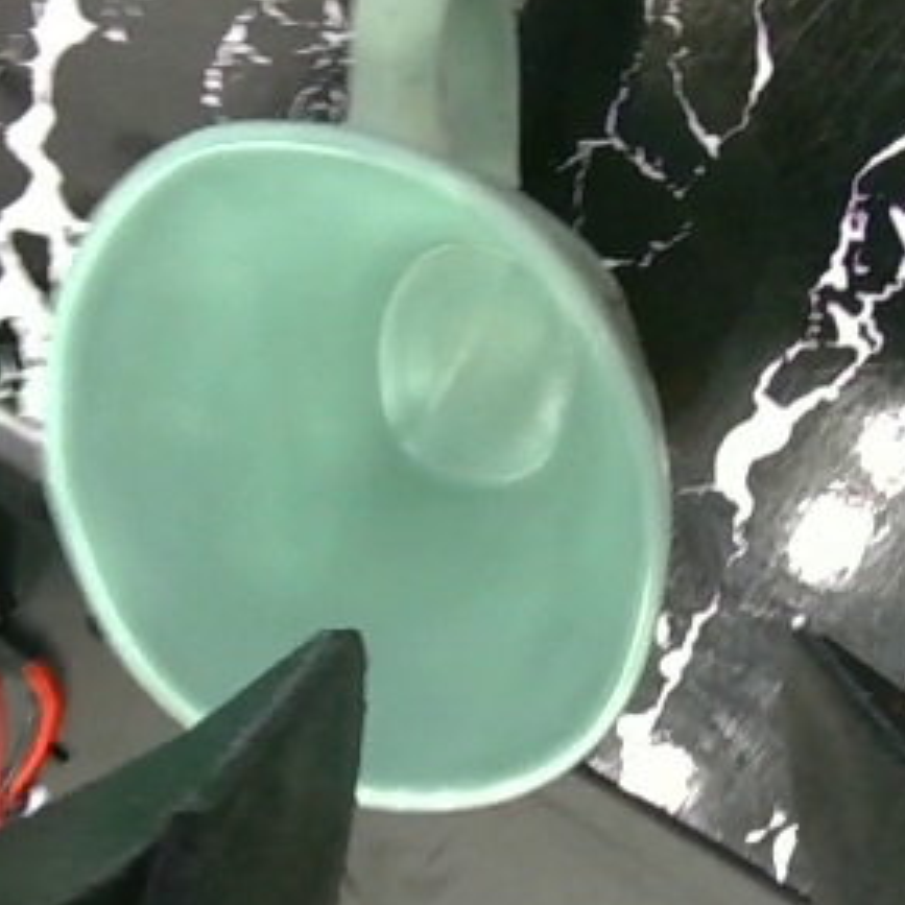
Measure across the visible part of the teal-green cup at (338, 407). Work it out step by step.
Real size ~ 9.4 cm
Edges: (235, 122), (482, 805)
Apparent size = sqrt((482 - 235)**2 + (805 - 122)**2) = 726 px
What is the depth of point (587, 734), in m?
0.16
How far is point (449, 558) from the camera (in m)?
0.20
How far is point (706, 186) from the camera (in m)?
0.19
